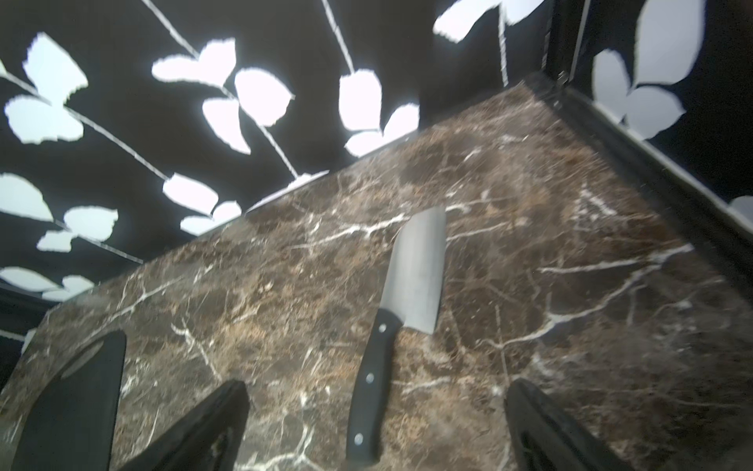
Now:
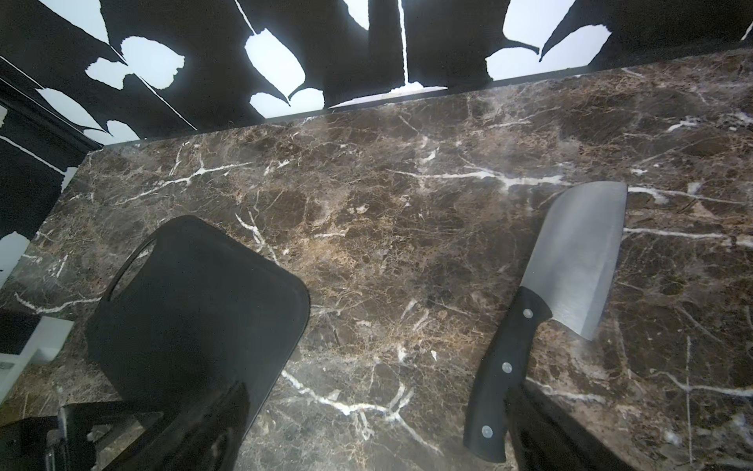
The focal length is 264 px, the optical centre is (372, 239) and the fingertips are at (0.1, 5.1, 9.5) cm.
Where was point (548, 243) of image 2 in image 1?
[396, 266]
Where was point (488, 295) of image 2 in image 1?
[362, 323]
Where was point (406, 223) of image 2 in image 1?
[301, 287]
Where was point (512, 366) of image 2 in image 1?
[374, 375]
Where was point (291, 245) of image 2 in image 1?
[215, 336]
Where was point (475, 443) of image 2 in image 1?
[351, 453]
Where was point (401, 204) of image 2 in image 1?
[296, 272]
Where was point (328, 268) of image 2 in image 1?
[245, 345]
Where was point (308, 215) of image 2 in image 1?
[228, 305]
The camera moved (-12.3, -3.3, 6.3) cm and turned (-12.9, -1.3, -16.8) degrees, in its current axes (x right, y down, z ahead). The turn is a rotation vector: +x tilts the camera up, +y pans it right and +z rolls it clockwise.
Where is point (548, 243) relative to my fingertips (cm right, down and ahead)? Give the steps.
Same point in image 1: (396, 266)
Lens distortion: small
Corrected for the turn = (396, 266) rotated by (12.9, 1.3, 16.8) degrees = (402, 214)
Shift in x = 402 - 548 = -146 px
Pixels from centre = 402 - 372 = 30 px
Depth = (focal length * move right - pixels from centre * move ahead) / shift = (264 * (-12.3) - 30 * 6.3) / (-146) = (-3247.2 - 189) / (-146) = -3436.2 / (-146) = 23.5 cm
Right of the camera = (x - centre x) * depth / focal length = (548 - 372) * 23.5 / 264 = 15.7 cm
Down from the camera = (y - centre y) * depth / focal length = (243 - 239) * 23.5 / 264 = 0.4 cm
From the fingertips = (right, down, depth) - fingertips = (15.7, 0.4, 23.5) - (0.1, 5.1, 9.5) = (15.6, -4.7, 14.0) cm
Between the fingers? no
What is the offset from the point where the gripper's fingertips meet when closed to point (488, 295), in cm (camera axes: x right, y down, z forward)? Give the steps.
Same point in image 1: (362, 323)
Lens distortion: small
Corrected for the turn = (362, 323) rotated by (12.9, 1.3, 16.8) degrees = (354, 256)
Shift in x = 354 - 488 = -134 px
Pixels from centre = 354 - 372 = -18 px
Depth = (focal length * move right - pixels from centre * move ahead) / shift = (264 * (-12.3) - (-18) * 6.3) / (-134) = (-3247.2 - (-113.4)) / (-134) = -3133.8 / (-134) = 23.4 cm
Right of the camera: about 10.2 cm
Down from the camera: about 4.6 cm
From the fingertips = (right, down, depth) - fingertips = (10.2, 4.6, 23.4) - (0.1, 5.1, 9.5) = (10.1, -0.5, 13.9) cm
Between the fingers? no
